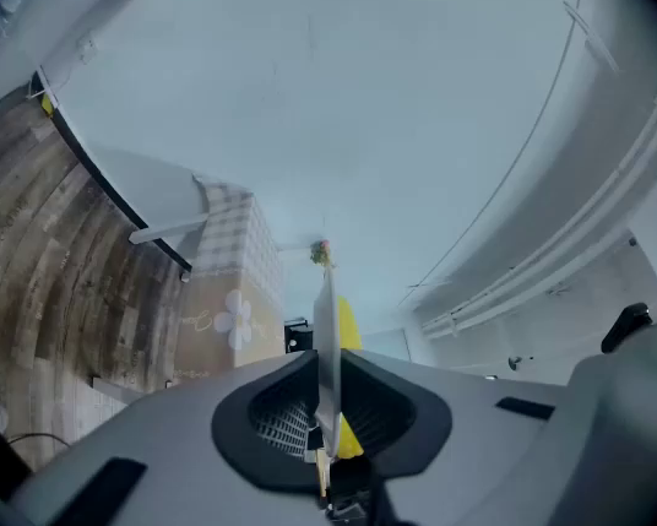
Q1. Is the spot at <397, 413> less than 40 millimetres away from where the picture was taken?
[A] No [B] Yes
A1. [A]

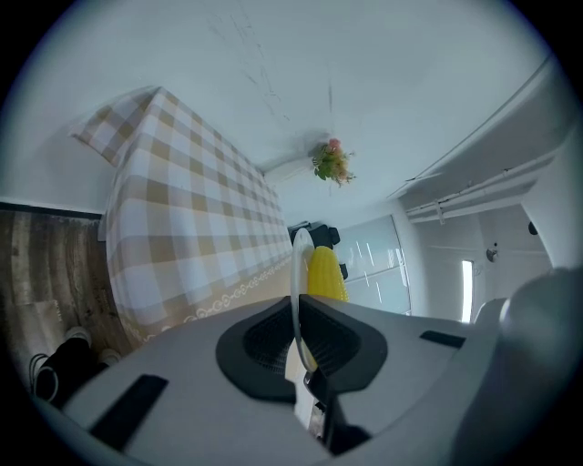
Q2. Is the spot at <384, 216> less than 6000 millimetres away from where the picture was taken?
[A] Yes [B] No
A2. [A]

